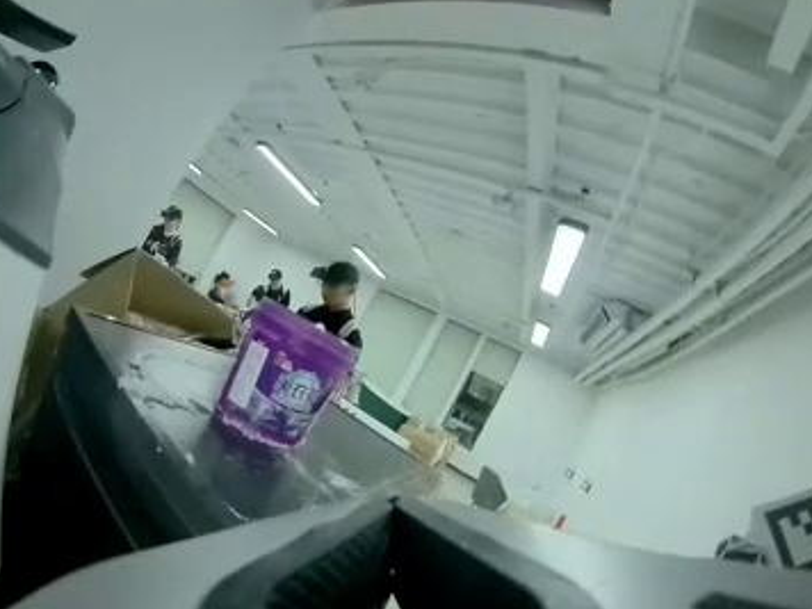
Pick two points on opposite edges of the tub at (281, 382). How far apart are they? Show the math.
Real size ≈ 13.3 cm
Edge pixels: (234, 355), (322, 405)
Size in the image = √((322 - 234)² + (405 - 355)²) = 101 px
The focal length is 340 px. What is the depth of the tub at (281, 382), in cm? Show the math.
Distance = focal length × real size / size in the image = 340 × 13.3 / 101 = 44.8 cm
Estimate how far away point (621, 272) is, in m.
2.552
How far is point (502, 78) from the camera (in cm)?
157.2
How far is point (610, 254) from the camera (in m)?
2.424
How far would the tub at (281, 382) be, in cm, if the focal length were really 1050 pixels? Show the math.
Distance = focal length × real size / size in the image = 1050 × 13.3 / 101 = 138.3 cm
